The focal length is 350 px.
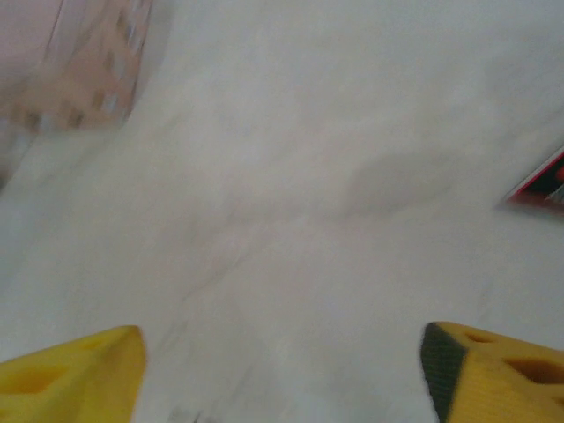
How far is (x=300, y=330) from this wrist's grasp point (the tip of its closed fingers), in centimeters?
13.3

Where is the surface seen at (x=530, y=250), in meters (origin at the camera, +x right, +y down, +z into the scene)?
(0.147, 0.022, 0.199)

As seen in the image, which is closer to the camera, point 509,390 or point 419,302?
point 509,390

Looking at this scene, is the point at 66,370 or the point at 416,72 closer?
the point at 66,370

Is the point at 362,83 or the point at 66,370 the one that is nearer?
the point at 66,370

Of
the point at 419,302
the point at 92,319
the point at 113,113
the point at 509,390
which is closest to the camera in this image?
the point at 509,390

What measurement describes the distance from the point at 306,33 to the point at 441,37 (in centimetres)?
10.7

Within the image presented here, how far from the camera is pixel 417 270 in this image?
21.2 centimetres

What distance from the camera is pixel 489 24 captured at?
9.88 inches

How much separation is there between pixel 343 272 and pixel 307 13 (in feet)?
0.743

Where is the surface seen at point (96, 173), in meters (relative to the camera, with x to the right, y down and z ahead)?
(-0.162, -0.035, 0.308)

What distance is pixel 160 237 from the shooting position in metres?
0.268

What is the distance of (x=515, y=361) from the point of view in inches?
2.75

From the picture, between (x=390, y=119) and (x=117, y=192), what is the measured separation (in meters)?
0.228

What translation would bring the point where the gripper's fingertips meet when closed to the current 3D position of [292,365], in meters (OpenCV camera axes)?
(0.007, 0.060, 0.121)

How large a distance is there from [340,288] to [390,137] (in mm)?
112

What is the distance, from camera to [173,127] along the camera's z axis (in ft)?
0.985

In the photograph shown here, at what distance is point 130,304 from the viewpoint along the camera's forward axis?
0.844 feet

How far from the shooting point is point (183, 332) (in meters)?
0.239

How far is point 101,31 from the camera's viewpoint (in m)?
0.289

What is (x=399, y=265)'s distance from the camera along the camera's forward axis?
0.216m

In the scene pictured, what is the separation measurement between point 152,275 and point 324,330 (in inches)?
5.29

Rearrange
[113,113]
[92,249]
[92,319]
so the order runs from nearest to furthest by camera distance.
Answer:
1. [92,319]
2. [92,249]
3. [113,113]

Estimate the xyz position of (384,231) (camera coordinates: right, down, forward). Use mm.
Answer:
(69, 12, 225)

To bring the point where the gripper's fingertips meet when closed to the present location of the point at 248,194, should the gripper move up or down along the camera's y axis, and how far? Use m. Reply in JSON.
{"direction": "up", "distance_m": 0.049}

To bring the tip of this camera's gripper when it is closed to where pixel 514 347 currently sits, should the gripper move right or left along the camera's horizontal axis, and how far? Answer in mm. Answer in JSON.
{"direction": "right", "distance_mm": 49}

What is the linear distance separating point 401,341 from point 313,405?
0.065 m
